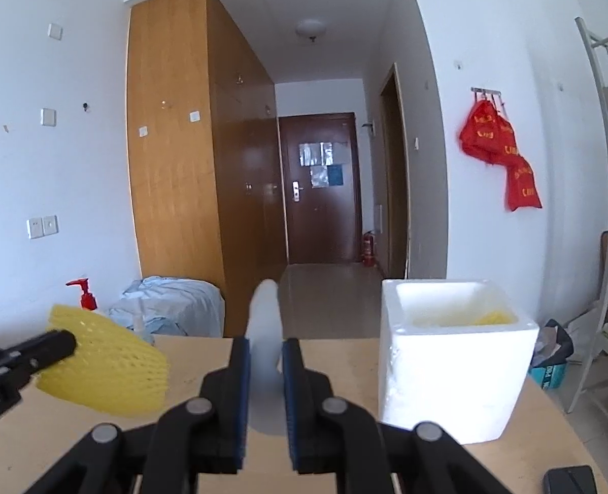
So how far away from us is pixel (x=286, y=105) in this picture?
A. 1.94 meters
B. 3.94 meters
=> B. 3.94 meters
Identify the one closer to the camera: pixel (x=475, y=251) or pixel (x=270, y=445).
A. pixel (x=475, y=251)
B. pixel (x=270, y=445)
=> B. pixel (x=270, y=445)
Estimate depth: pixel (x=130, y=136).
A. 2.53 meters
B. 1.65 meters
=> B. 1.65 meters
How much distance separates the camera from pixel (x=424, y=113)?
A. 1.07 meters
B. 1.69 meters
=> B. 1.69 meters
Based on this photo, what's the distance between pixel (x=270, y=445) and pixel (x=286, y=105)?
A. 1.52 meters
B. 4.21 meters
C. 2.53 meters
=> B. 4.21 meters
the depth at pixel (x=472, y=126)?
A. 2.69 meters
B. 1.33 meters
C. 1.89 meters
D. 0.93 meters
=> B. 1.33 meters
